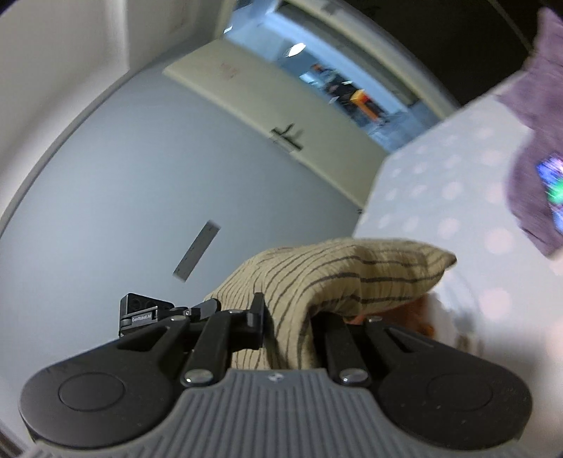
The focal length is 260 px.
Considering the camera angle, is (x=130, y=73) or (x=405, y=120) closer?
(x=130, y=73)

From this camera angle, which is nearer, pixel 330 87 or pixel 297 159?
pixel 297 159

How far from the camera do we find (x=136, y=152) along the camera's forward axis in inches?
63.06

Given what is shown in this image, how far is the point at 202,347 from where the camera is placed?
0.07 m

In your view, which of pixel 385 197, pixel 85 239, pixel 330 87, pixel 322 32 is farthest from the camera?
pixel 330 87

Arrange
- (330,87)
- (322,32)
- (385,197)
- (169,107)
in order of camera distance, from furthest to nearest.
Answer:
(330,87) → (322,32) → (169,107) → (385,197)

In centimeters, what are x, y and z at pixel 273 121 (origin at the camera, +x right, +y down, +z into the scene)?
(-2.9, -86.3, 188.4)

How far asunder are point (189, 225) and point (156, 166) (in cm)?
48.3

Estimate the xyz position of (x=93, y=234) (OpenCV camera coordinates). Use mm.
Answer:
(-1183, -5, 1411)

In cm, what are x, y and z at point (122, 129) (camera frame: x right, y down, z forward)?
(-113.5, -77.1, 159.2)

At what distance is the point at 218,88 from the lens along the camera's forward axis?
1.83 meters

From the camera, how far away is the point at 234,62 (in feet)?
6.49

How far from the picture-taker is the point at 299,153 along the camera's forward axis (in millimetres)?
1871

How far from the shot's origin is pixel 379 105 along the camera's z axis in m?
3.02

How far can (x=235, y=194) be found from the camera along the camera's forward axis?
1.77 metres

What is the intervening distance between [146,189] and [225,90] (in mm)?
985

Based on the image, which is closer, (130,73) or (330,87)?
(130,73)

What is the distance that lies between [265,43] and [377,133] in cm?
193.8

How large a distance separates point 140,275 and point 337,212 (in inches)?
57.64

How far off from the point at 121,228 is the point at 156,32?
5.223ft

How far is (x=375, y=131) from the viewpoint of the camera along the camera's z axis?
326.7cm

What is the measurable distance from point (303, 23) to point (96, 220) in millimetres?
3185

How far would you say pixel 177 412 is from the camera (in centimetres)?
4.3
